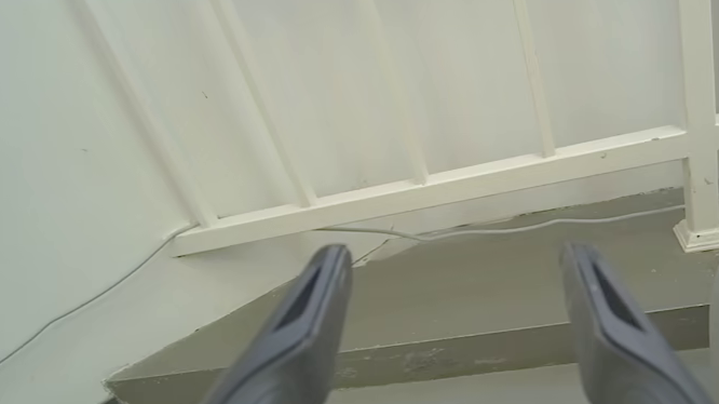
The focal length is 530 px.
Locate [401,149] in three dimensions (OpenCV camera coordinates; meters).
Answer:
(0.078, -0.094, 0.956)

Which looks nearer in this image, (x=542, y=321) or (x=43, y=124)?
(x=542, y=321)

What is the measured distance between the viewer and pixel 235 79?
3.084ft

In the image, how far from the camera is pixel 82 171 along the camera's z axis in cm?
87.3

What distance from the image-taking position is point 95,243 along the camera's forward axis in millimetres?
901

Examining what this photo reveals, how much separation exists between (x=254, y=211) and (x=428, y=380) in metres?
0.402

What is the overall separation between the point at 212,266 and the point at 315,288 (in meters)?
0.936

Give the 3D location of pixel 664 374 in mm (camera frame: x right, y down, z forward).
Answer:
(43, 24, 68)

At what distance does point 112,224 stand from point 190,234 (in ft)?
0.384

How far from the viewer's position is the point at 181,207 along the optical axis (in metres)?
0.948

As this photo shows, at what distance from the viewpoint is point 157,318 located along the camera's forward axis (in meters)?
0.969

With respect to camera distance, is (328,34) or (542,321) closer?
(542,321)

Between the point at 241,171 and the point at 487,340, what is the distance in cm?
52.7

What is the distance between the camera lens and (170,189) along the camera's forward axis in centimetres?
93.3

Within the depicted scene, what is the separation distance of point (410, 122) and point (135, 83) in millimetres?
427

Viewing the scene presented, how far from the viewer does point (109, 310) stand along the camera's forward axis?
0.930 metres

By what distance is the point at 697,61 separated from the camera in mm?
601

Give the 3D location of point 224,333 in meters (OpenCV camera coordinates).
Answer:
(-0.233, 0.232, 0.965)

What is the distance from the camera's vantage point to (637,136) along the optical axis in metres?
0.677

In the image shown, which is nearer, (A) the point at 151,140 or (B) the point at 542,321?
(B) the point at 542,321
